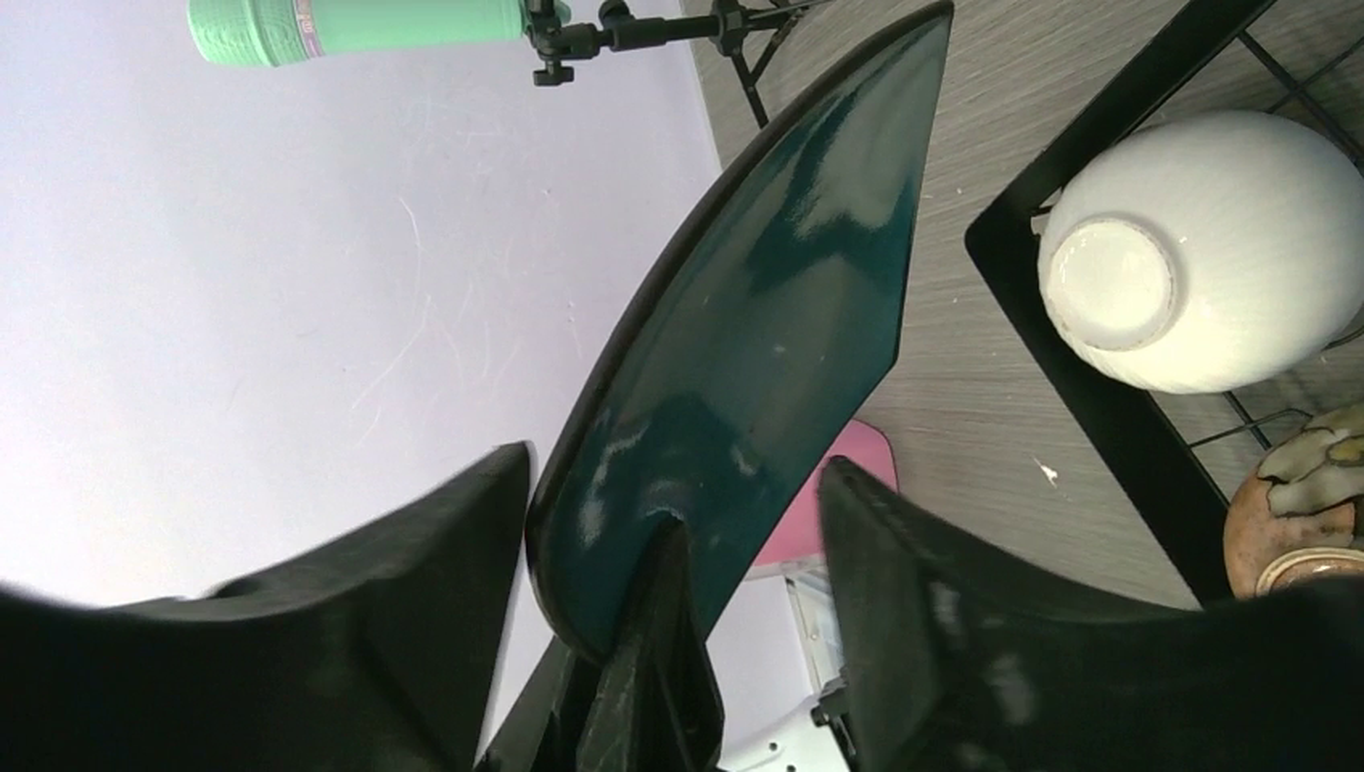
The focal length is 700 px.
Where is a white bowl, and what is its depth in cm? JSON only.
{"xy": [1200, 264], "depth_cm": 24.8}
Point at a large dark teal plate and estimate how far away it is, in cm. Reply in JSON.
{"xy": [745, 361], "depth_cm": 17.6}
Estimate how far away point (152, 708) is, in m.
0.050
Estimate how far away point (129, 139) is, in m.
0.575
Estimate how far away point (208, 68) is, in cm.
59.5
